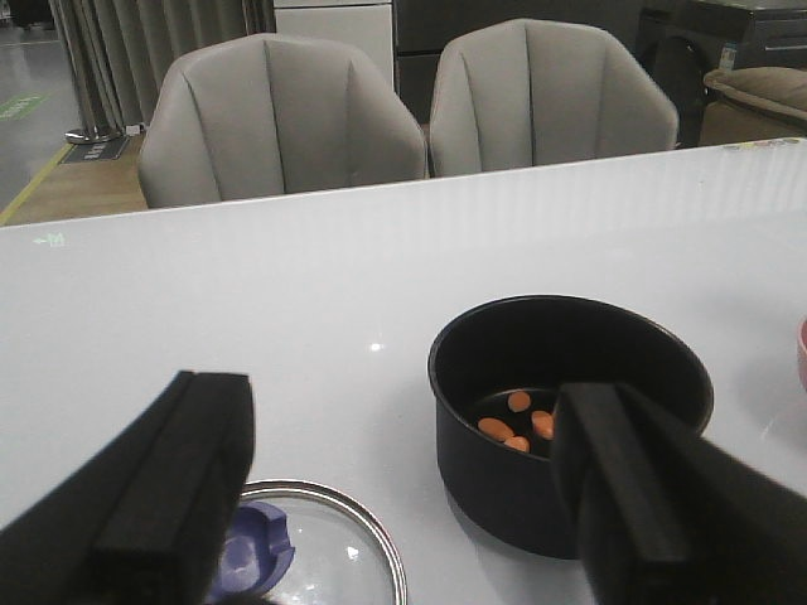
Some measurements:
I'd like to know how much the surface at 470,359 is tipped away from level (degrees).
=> 88°
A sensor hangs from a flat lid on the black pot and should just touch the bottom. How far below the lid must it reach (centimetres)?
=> 8.7 centimetres
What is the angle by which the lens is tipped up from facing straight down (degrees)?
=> 58°
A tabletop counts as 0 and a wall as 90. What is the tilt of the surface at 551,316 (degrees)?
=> 86°
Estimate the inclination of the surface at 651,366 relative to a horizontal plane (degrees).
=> 79°
